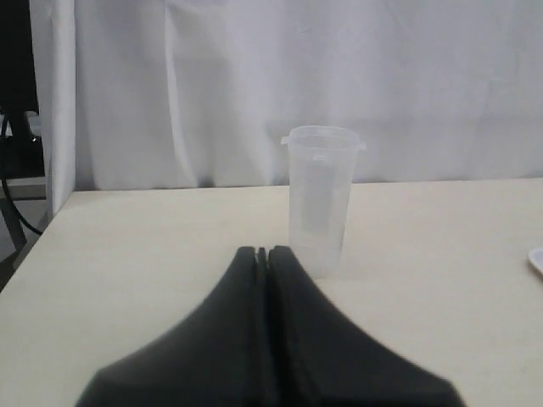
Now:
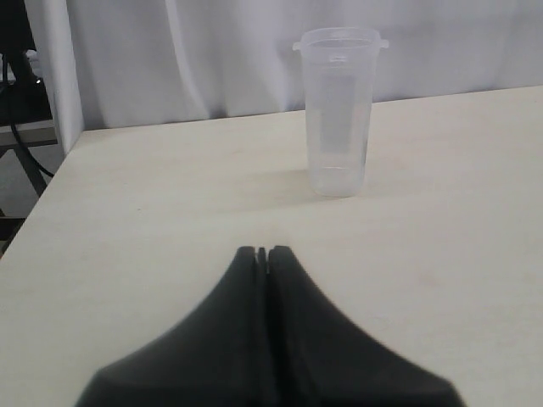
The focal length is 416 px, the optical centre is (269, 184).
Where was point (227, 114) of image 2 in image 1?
[215, 185]
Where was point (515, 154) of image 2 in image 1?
[479, 246]
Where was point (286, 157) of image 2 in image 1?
[268, 232]
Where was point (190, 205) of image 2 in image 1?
[173, 277]
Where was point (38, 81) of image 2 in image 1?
[34, 139]
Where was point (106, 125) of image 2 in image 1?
[96, 187]
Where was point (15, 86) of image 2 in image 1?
[11, 142]
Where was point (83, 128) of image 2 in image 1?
[74, 189]
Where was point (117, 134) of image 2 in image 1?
[107, 196]
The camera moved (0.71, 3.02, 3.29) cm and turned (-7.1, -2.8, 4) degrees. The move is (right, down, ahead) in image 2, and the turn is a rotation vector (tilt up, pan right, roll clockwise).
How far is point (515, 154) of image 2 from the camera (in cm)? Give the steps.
In image 1: (479, 246)
Lens distortion: small
Corrected for the turn = (479, 246) rotated by (7.1, 2.8, -4) degrees = (505, 179)
Shift in y = 179 - 154 = 25 px
Pixels from centre = 179 - 184 = -5 px
Depth = (focal length * move down - pixels from centre * move ahead) / shift = (416 * 3.02 - (-5) * 3.29) / 25 = (1256.32 - (-16.45)) / 25 = 1272.77 / 25 = 50.9 cm
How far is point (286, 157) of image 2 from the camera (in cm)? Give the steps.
In image 1: (268, 232)
Lens distortion: small
Corrected for the turn = (268, 232) rotated by (7.1, 2.8, -4) degrees = (290, 180)
Shift in y = 180 - 157 = 23 px
Pixels from centre = 180 - 184 = -4 px
Depth = (focal length * move down - pixels from centre * move ahead) / shift = (416 * 3.02 - (-4) * 3.29) / 23 = (1256.32 - (-13.16)) / 23 = 1269.48 / 23 = 55.2 cm
